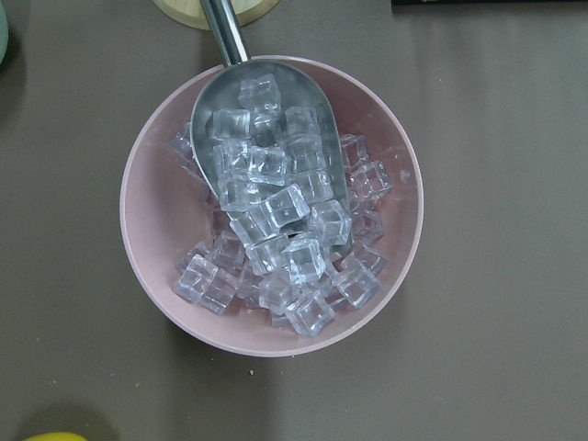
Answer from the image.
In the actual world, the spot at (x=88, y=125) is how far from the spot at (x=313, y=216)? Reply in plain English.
Going straight from the spot at (x=88, y=125) to the spot at (x=313, y=216) covers 24.5 cm.
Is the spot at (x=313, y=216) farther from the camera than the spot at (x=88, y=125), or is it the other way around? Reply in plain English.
As for the spot at (x=313, y=216) and the spot at (x=88, y=125), the farther away is the spot at (x=88, y=125).
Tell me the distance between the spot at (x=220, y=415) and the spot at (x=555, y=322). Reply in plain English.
Measured in 3D, the distance from the spot at (x=220, y=415) to the spot at (x=555, y=322) is 29.1 cm.
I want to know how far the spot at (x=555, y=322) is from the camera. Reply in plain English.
The spot at (x=555, y=322) has a depth from the camera of 35.4 cm.
